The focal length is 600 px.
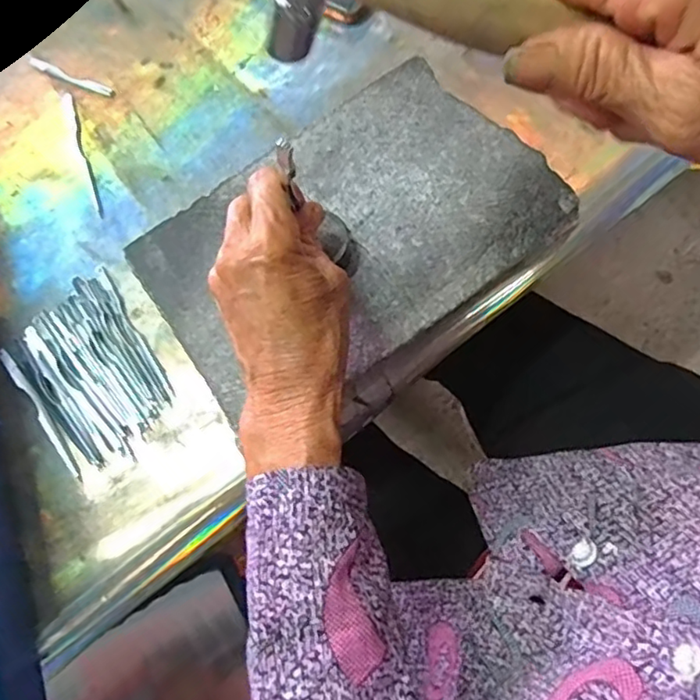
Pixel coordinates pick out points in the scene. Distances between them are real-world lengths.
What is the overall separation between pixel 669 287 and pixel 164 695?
3.005 feet

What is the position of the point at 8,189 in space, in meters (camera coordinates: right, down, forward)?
(-0.260, -0.123, 0.459)

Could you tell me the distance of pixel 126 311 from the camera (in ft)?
1.392

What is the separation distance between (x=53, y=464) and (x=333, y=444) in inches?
9.10

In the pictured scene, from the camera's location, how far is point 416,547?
488mm

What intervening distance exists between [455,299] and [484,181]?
80 millimetres

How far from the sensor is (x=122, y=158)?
18.03 inches

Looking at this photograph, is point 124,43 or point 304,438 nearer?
point 304,438

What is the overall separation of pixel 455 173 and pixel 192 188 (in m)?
0.195

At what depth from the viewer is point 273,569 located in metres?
0.254

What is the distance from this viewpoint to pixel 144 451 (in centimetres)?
39.9

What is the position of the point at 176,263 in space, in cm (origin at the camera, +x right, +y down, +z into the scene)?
(-10.6, -5.3, 36.9)

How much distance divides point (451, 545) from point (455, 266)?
249mm

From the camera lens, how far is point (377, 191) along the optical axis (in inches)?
14.69

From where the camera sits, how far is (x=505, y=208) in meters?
0.367

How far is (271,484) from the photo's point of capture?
267mm

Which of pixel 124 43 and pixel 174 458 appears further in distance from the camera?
pixel 124 43

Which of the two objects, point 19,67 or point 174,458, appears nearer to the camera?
point 174,458

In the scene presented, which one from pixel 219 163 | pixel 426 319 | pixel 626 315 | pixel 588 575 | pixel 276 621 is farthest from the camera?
pixel 626 315

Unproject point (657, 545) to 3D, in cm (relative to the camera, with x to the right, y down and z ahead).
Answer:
(13.9, 8.9, 27.2)

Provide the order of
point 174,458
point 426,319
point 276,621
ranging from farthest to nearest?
point 174,458 → point 426,319 → point 276,621

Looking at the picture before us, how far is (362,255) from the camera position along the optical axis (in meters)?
0.363
